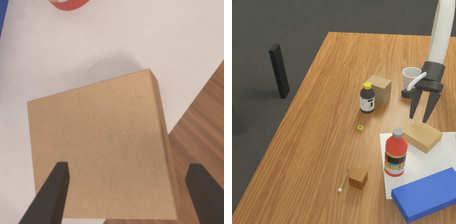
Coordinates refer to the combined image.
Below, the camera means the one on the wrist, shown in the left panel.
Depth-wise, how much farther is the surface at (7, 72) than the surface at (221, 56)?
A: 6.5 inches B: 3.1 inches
B: 3.1 inches
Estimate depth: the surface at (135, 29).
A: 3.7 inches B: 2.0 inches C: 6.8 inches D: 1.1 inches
C: 6.8 inches
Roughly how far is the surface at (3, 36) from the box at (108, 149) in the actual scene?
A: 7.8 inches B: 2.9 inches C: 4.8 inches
A: 7.8 inches
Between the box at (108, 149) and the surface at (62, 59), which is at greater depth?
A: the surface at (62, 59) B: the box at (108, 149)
A: the surface at (62, 59)
